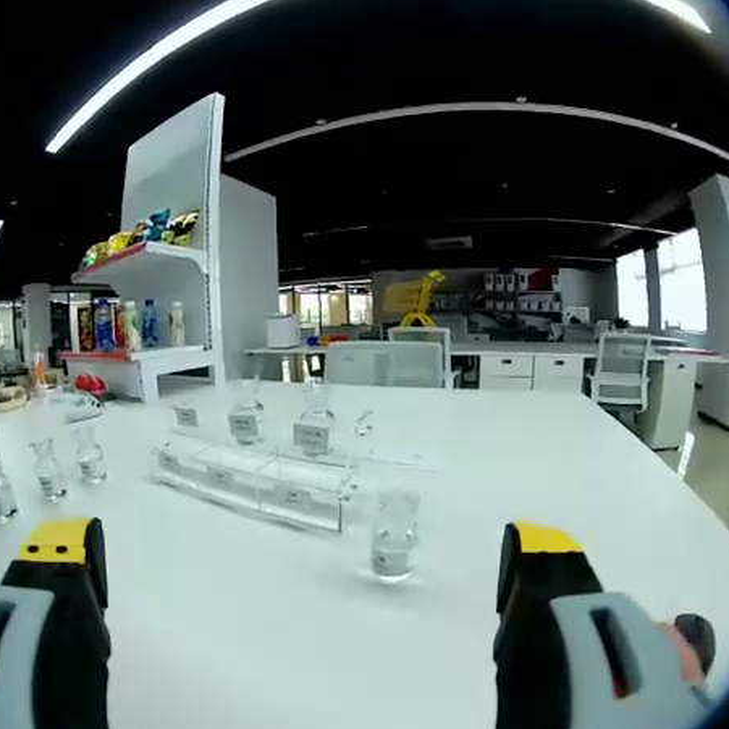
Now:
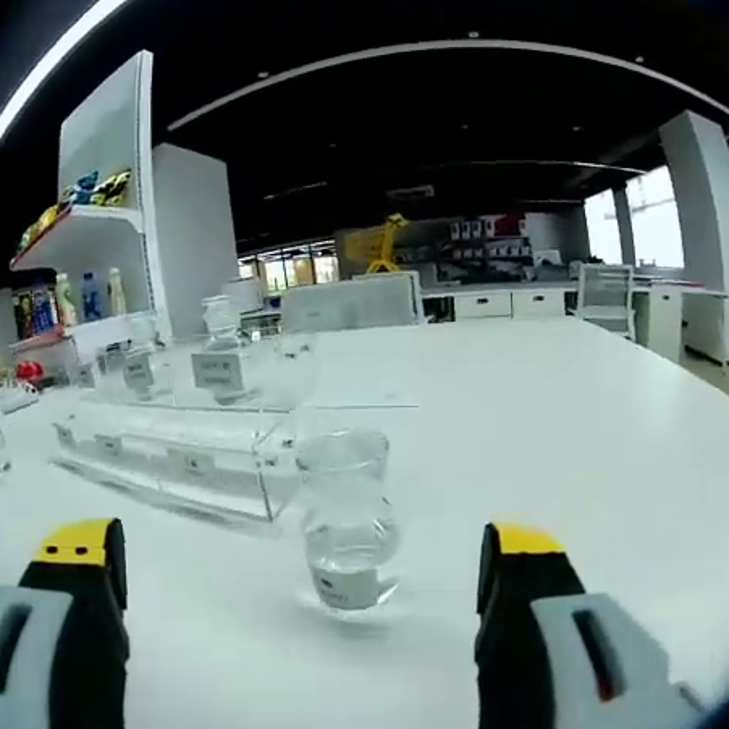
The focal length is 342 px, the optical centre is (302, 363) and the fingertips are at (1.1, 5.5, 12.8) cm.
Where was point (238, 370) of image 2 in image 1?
[326, 439]
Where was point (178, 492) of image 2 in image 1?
[275, 511]
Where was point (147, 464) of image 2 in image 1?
[253, 492]
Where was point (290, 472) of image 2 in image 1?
[354, 504]
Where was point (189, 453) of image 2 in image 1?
[291, 488]
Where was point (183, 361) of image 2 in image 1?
[274, 419]
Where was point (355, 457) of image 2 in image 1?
[404, 502]
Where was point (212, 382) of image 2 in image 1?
[305, 443]
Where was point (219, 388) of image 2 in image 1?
[308, 447]
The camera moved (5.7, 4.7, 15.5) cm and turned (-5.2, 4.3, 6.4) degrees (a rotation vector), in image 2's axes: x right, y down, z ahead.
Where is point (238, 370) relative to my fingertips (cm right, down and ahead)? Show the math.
Same point in image 1: (326, 439)
Lens distortion: small
Corrected for the turn = (326, 439) rotated by (5.2, -4.3, -6.4) degrees = (307, 405)
Shift in x = 307 − 238 = 69 px
Pixels from centre = 307 − 302 = 5 px
Depth = (focal length × move right − pixels from centre × move ahead) ÷ shift = (342 × 5.7 − 5 × 15.5) ÷ 69 = (1949.4 − 77.5) ÷ 69 = 1871.9 ÷ 69 = 27.1 cm
Right of the camera = (x − centre x) × depth ÷ focal length = (238 − 302) × 27.1 ÷ 342 = -5.1 cm
Down from the camera = (y − centre y) × depth ÷ focal length = (370 − 363) × 27.1 ÷ 342 = 0.6 cm
Offset = (right, down, depth) − fingertips = (-5.1, 0.6, 27.1) − (1.1, 5.5, 12.8) = (-6.2, -4.9, 14.3) cm
Would closing now pinch that exact spot? no
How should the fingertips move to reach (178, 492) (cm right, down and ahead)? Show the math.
Same point in image 1: (275, 511)
Lens distortion: too large to triangulate
Depth by eye ≈ 25.9 cm
Right of the camera ≈ -10.5 cm
Down from the camera ≈ 10.8 cm
Offset = (right, down, depth) − fingertips = (-10.5, 10.8, 25.9) − (1.1, 5.5, 12.8) = (-11.6, 5.3, 13.1) cm
Would closing now pinch that exact spot? no
